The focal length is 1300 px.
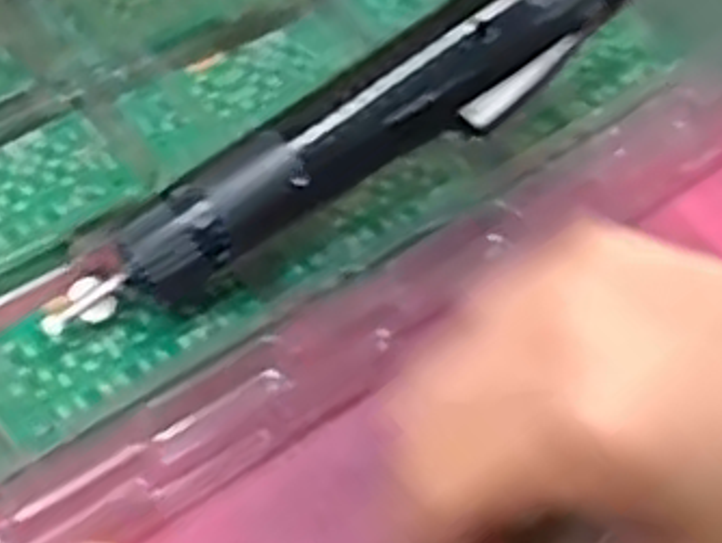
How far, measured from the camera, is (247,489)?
0.424 meters

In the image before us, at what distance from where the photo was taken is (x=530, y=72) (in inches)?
17.21

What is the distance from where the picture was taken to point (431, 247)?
463mm

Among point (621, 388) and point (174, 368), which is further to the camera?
point (174, 368)

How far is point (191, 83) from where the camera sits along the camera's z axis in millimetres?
510

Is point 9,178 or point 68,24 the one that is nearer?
point 9,178

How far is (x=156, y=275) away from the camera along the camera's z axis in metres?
0.413

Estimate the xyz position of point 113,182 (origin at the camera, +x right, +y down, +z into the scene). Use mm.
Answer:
(-90, -32, 469)

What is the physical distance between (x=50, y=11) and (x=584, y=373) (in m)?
0.329

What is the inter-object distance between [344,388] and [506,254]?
0.251 ft

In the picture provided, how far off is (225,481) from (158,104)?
15.7 cm

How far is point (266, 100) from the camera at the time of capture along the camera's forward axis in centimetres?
51.6

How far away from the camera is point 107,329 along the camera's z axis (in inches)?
16.95

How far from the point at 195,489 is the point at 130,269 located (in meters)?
0.076

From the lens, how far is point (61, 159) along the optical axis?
1.561ft

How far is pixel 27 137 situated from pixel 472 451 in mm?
262

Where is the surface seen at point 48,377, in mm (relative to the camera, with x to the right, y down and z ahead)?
(-101, 34, 418)

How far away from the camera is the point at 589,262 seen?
31.4cm

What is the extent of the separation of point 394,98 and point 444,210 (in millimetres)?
68

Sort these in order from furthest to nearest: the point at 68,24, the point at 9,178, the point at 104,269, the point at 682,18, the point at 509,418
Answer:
the point at 682,18
the point at 68,24
the point at 9,178
the point at 104,269
the point at 509,418

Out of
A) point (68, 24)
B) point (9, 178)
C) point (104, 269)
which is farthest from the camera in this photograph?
point (68, 24)

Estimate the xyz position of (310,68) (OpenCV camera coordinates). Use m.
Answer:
(-0.021, -0.082, 0.526)

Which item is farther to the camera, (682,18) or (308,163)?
(682,18)
